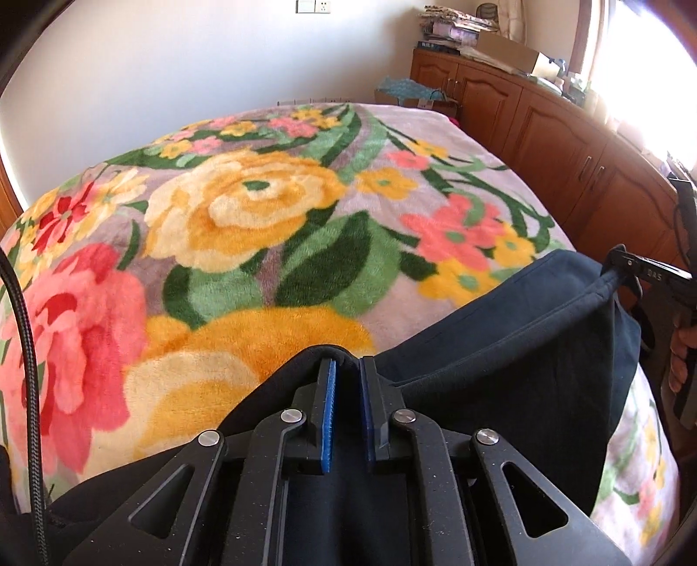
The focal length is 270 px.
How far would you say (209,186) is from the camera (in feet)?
1.017

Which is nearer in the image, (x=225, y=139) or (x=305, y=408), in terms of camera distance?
(x=305, y=408)

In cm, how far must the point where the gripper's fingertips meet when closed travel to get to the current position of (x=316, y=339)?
6.2

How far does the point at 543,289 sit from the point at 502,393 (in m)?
0.137

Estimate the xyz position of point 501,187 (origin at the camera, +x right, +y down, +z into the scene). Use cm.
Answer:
(24.2, -16.2, 35.3)

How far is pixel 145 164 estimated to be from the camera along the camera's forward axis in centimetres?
36.1

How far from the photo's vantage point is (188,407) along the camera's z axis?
0.150 m

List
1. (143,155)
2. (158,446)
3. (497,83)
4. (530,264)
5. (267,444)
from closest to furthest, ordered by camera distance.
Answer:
(267,444) → (158,446) → (530,264) → (143,155) → (497,83)

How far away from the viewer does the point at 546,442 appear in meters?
0.132

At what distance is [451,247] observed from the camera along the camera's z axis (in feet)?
0.841

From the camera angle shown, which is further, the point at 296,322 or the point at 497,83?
the point at 497,83

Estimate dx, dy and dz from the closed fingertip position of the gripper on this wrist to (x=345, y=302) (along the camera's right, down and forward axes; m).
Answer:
(-0.001, -0.025, 0.079)

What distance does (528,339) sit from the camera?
0.508 feet

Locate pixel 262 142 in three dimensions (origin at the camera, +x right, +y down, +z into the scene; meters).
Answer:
(-0.145, -0.252, 0.396)

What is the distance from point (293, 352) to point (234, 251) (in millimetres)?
120

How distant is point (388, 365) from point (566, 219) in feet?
3.226

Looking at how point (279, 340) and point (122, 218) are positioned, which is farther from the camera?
point (122, 218)

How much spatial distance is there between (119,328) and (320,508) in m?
0.218

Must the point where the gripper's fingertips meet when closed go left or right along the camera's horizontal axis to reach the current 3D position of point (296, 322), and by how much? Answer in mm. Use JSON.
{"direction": "left", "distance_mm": 37}

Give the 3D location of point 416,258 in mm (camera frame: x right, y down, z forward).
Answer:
(63, -29, 242)

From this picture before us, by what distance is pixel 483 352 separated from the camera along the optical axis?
0.154m

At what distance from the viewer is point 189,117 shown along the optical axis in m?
0.923

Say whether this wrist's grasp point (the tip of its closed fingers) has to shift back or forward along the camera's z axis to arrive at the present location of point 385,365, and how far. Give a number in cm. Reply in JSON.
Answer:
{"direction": "forward", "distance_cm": 4.1}

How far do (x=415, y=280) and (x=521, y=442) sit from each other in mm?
158

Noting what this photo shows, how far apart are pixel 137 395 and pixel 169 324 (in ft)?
0.217

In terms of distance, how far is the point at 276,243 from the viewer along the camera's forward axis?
246mm

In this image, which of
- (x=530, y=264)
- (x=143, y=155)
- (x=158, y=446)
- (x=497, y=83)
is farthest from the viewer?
(x=497, y=83)
